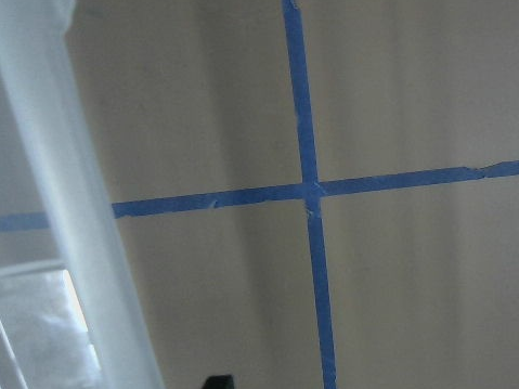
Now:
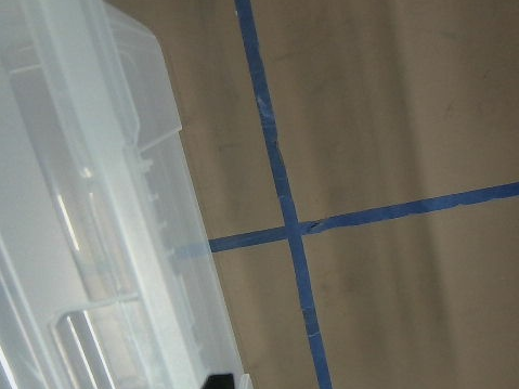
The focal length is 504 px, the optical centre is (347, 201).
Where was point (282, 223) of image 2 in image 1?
out of view
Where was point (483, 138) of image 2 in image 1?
[149, 141]
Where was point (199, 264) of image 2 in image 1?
out of view
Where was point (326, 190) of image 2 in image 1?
out of view
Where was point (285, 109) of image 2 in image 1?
out of view
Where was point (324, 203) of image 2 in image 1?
out of view
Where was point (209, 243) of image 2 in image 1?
out of view
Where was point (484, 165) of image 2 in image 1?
[153, 172]
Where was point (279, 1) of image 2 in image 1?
out of view
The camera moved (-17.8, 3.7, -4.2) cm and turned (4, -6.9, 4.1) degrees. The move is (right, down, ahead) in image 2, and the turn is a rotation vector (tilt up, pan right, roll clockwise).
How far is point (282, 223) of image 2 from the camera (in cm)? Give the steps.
Same point in image 1: out of view, so can't triangulate
Depth by eye ≈ 36.4 cm
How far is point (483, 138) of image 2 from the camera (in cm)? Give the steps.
Same point in image 1: (149, 141)
Lens distortion: small
Corrected for the turn = (149, 141) rotated by (-4, 6.9, -4.1) degrees = (215, 190)
Shift in x = 215 − 483 = -268 px
Pixels from centre = 215 − 347 = -132 px
Depth = (focal length × move right − pixels from centre × move ahead) / shift = (504 × (-17.8) − (-132) × (-4.2)) / (-268) = (-8971.2 − 554.4) / (-268) = -9525.6 / (-268) = 35.5 cm
